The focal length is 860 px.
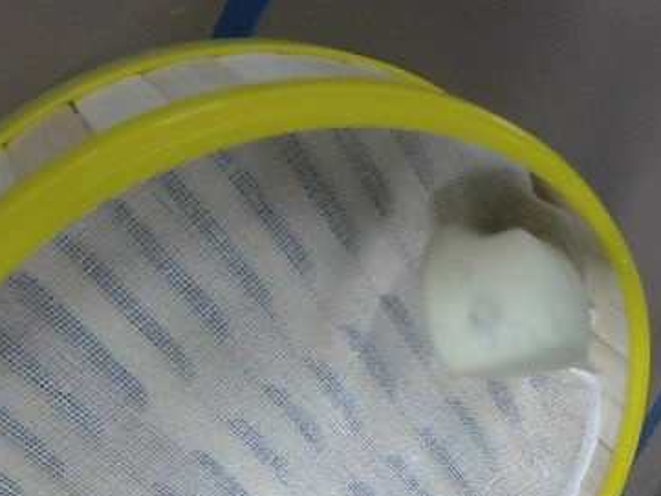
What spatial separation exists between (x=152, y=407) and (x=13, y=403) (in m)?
0.034

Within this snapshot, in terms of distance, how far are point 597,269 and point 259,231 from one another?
10.4cm

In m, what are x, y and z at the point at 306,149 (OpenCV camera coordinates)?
(-0.006, -0.025, 0.221)

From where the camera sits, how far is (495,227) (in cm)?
24.5

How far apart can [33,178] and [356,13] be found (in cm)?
10.7

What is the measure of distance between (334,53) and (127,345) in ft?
0.310

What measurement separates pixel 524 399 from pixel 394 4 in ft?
0.430

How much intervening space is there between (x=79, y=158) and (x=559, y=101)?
6.52 inches

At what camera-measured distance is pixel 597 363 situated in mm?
275

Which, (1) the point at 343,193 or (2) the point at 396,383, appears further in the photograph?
(2) the point at 396,383

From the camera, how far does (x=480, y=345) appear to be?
8.67 inches

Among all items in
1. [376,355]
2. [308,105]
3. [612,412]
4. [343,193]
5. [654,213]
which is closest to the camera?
[308,105]

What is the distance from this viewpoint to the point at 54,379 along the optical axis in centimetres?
21.5

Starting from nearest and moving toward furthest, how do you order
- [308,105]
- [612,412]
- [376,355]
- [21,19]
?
[308,105]
[21,19]
[376,355]
[612,412]

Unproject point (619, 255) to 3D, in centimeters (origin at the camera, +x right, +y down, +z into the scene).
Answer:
(8.5, 0.2, 24.7)

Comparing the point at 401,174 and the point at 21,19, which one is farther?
the point at 401,174

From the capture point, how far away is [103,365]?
0.717 feet

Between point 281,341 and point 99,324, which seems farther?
point 281,341

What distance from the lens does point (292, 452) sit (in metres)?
0.252

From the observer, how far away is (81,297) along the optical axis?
0.211m

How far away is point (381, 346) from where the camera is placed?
0.251m

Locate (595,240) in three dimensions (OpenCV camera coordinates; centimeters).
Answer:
(7.6, -0.2, 24.1)

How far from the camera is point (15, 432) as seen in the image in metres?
0.216
